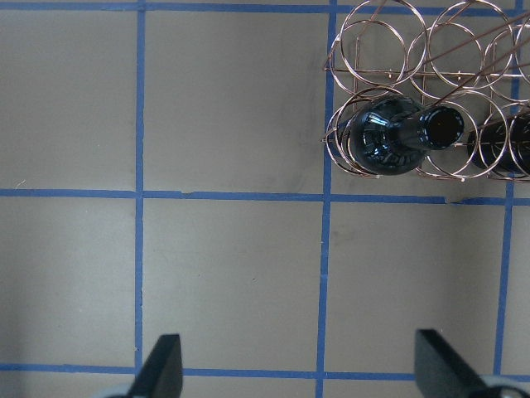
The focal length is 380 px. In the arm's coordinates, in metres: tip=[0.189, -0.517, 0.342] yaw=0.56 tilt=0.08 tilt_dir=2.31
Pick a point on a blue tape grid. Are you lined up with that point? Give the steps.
Blue tape grid: at (499, 202)
Going straight down, the gripper lands at: (281, 240)
Gap right in the picture ≈ 0.286 m
Gap up in the picture ≈ 0.044 m
Picture right, in the arm's axes = (cos(yaw), sin(yaw)) = (cos(0.56), sin(0.56)) = (0.847, 0.531)
Picture up, in the arm's axes = (-sin(yaw), cos(yaw)) = (-0.531, 0.847)
Move = gap right * picture right + gap up * picture up = 0.286 * (0.847, 0.531) + 0.044 * (-0.531, 0.847) = (0.219, 0.189) m
Target = tip + move = (0.189, -0.517) + (0.219, 0.189) = (0.408, -0.328) m
Length of the move = sqrt(0.219^2 + 0.189^2) = 0.289 m
Lined up (within 0.02 m)? 0.289 >= 0.02, so no
